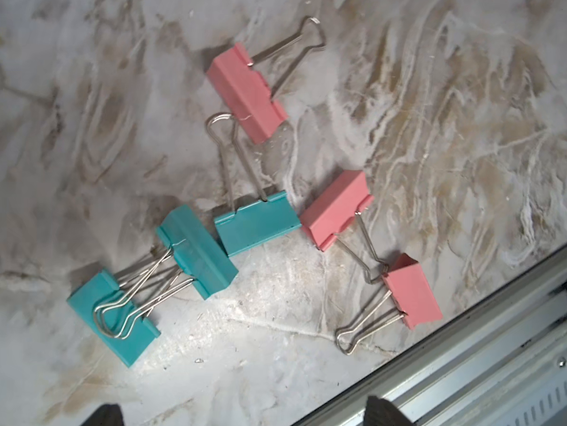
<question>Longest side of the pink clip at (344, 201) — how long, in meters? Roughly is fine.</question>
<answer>0.05 meters</answer>
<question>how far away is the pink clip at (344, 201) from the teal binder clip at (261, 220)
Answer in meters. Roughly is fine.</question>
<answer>0.06 meters</answer>
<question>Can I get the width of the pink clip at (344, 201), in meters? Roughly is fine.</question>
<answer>0.03 meters</answer>
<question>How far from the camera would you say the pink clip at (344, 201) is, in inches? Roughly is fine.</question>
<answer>8 inches</answer>
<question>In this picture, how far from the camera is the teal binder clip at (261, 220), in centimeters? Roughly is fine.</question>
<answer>20 centimeters</answer>
